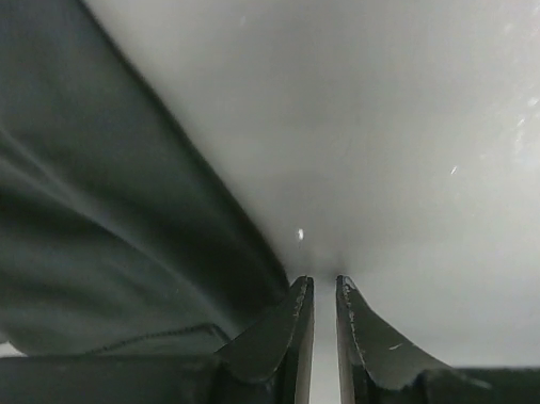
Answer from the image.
1. Is the target, the black cloth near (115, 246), left or right of where the fingers are?
left
2. What distance is the black cloth from the camera at (inches)?
5.5
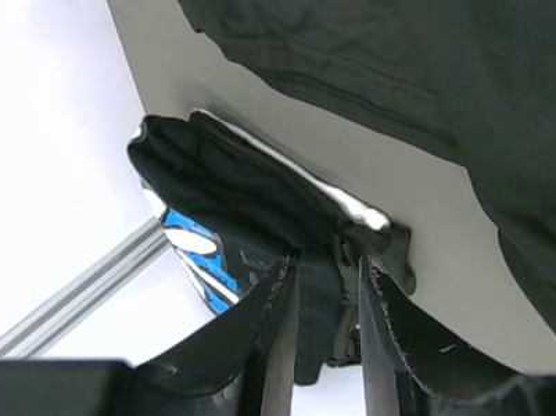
3. Is the target, the black cloth near (548, 27), left or right of where the fingers are?
right
4. What distance is the black cloth near (548, 27) from the camera at (inches)?
8.7
